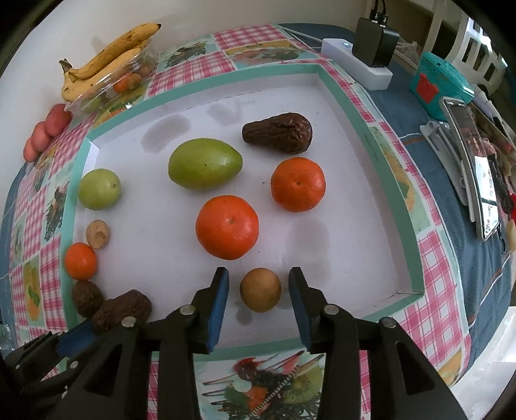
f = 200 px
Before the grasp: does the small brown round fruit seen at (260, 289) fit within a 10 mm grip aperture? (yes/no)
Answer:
no
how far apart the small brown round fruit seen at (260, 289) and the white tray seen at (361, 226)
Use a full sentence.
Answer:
A string stretched from the small brown round fruit seen at (260, 289) to the white tray seen at (361, 226) would measure 87 mm.
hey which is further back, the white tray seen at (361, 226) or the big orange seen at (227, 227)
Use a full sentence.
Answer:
Of the white tray seen at (361, 226) and the big orange seen at (227, 227), the more distant from the viewpoint is the white tray.
